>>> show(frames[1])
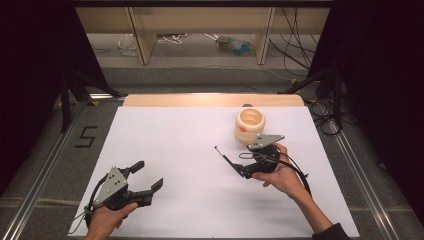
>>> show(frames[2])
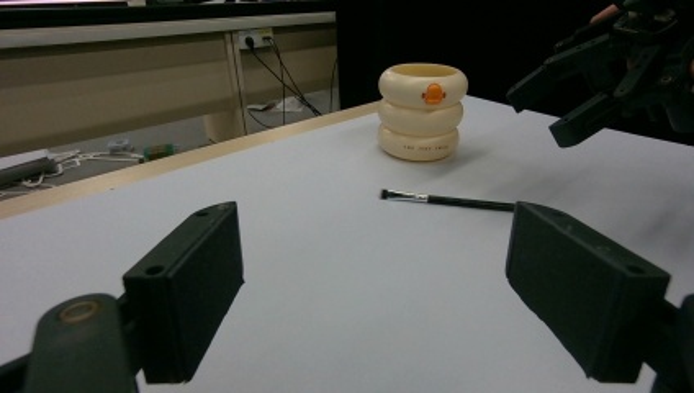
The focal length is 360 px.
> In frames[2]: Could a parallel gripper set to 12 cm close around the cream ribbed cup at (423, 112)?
yes
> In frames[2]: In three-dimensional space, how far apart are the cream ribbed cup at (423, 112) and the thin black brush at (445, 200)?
Best guess: 11 cm.
